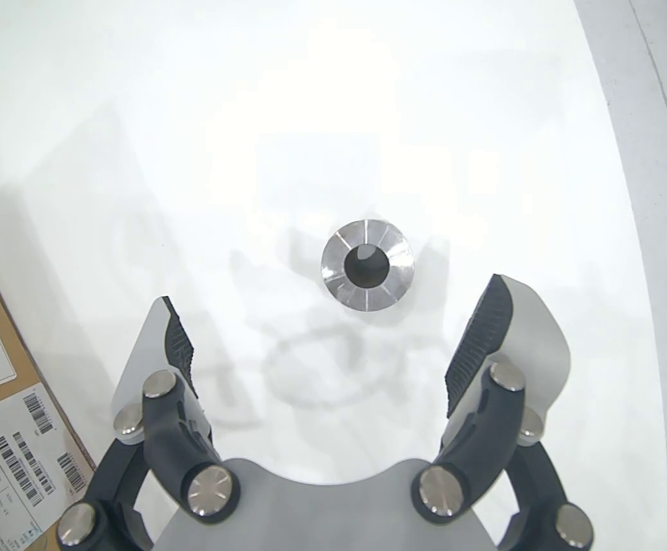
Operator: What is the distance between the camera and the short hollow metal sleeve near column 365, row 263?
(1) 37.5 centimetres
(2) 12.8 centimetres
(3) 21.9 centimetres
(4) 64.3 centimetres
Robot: (2) 12.8 centimetres
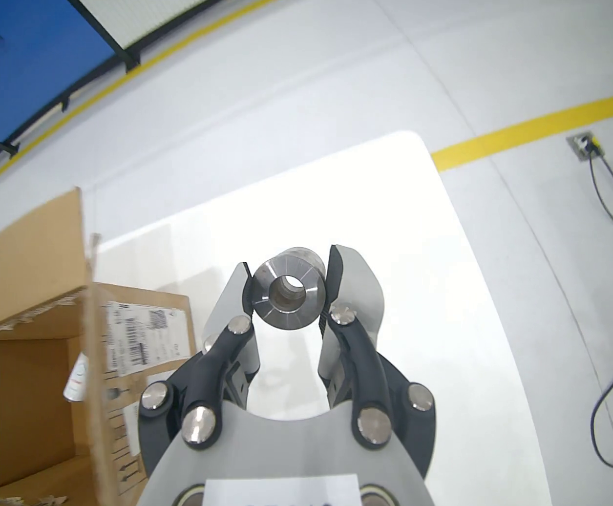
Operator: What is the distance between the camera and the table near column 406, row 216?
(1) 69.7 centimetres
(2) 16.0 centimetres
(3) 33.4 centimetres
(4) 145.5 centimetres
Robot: (3) 33.4 centimetres
